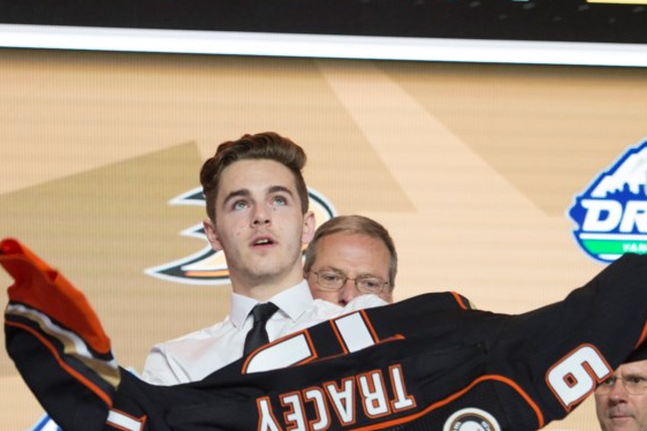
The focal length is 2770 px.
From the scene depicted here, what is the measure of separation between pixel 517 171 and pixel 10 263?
2.78 m

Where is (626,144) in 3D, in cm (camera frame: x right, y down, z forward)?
(66, -15, 604)

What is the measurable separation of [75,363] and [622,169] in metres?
2.59

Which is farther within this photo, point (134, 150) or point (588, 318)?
point (134, 150)

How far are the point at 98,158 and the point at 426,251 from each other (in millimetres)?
726

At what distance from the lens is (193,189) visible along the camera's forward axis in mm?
5819

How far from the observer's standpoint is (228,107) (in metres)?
5.83

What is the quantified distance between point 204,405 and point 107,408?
22cm

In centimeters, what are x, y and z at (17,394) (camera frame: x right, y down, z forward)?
(-63, 37, 568)

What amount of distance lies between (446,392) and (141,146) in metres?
1.97

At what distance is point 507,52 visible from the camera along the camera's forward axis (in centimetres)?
600

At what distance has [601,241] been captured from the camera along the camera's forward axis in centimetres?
598

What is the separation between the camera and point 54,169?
5.77 m

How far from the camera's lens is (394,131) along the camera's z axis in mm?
5924

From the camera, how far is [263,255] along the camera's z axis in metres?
4.46

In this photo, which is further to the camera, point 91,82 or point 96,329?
point 91,82

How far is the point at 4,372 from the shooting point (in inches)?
224

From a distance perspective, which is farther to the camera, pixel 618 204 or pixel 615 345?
pixel 618 204

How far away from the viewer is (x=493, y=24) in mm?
6004

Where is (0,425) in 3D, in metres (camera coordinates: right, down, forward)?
(-0.66, 0.43, 5.65)

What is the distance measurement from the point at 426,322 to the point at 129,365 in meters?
1.72
